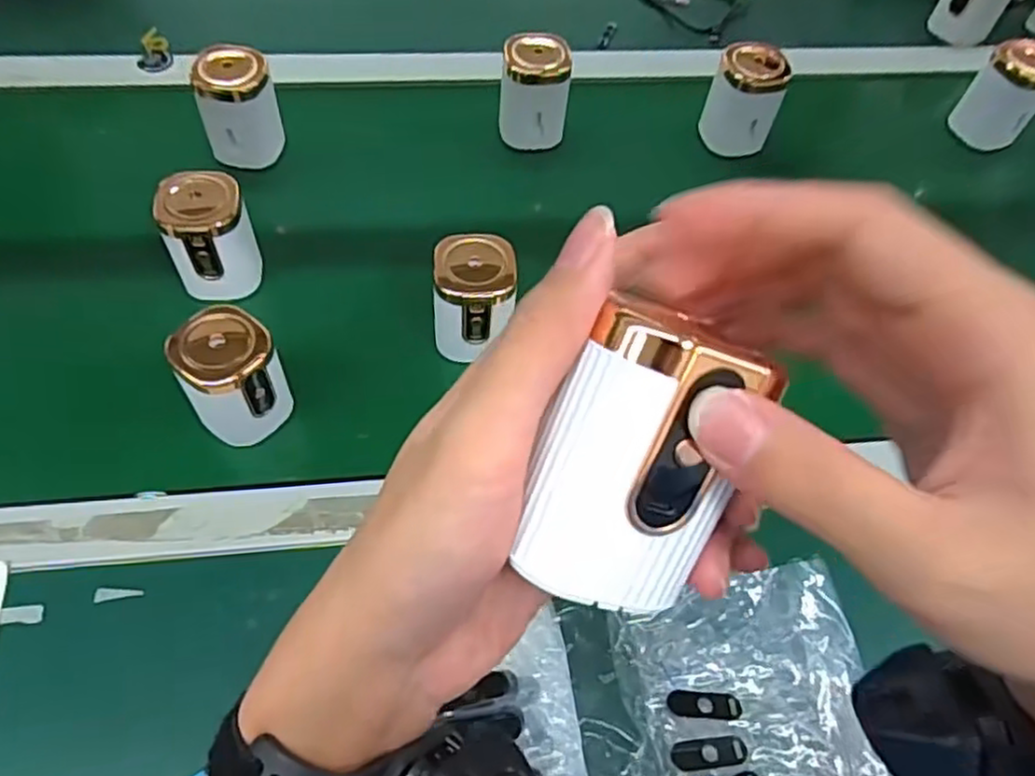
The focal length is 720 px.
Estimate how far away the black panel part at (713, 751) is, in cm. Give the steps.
Opposite edges: (670, 758), (746, 749)
Physical size ≈ 4.1 cm
Size in the image = sqrt((746 - 670)^2 + (758 - 749)^2) = 77 px
Distance = focal length * physical size / size in the image = 720 * 4.1 / 77 = 38.3 cm
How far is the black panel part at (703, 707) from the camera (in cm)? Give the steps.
Opposite edges: (665, 702), (741, 708)
Physical size ≈ 4.2 cm
Size in the image = sqrt((741 - 665)^2 + (708 - 702)^2) = 76 px
Distance = focal length * physical size / size in the image = 720 * 4.2 / 76 = 39.8 cm
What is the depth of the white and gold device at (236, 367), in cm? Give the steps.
Opposite edges: (197, 312), (269, 437)
Physical size ≈ 8.9 cm
Size in the image = sqrt((269 - 197)^2 + (437 - 312)^2) = 144 px
Distance = focal length * physical size / size in the image = 720 * 8.9 / 144 = 44.5 cm
